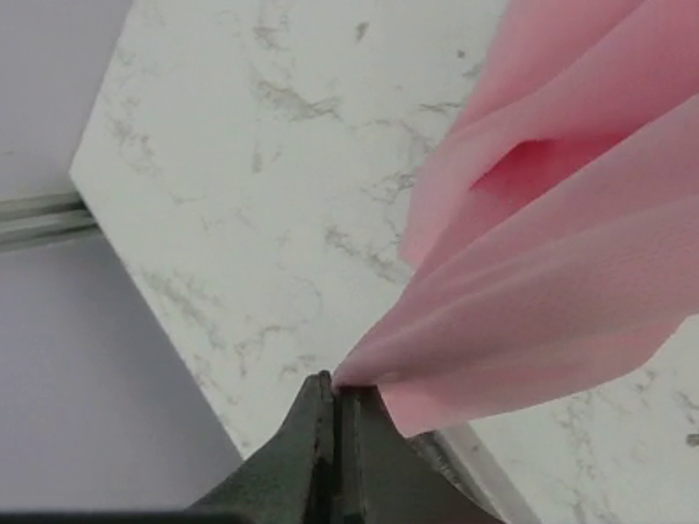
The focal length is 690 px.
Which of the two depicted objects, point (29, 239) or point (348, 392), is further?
point (29, 239)

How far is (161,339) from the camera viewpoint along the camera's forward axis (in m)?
0.599

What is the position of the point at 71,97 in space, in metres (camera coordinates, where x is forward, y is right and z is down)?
(0.522, -0.208, -0.123)

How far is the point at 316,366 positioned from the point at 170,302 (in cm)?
15.2

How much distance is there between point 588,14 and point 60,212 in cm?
48.8

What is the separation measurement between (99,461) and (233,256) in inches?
7.45

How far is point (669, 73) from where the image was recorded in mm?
216

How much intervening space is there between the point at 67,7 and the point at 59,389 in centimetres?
27.3

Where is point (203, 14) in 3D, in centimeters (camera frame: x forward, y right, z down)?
(43.6, -9.1, -15.3)

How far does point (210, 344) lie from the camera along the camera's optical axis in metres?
0.500

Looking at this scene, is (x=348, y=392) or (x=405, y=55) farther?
(x=405, y=55)

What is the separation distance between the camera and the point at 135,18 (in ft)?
1.582

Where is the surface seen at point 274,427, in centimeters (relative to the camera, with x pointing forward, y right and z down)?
(47.1, -5.2, 11.4)

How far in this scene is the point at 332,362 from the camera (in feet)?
1.383

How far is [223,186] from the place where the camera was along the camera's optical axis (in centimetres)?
45.6

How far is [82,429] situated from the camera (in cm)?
51.1

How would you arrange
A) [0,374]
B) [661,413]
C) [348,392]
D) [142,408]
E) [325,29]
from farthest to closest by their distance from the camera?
[142,408] → [0,374] → [325,29] → [661,413] → [348,392]

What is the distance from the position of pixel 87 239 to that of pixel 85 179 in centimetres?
7.3

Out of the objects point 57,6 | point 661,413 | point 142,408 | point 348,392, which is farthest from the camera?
point 142,408

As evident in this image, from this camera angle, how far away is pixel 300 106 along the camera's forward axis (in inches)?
15.68

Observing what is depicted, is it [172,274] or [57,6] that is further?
[172,274]

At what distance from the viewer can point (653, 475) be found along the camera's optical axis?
30.2cm

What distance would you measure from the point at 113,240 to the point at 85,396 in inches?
4.92
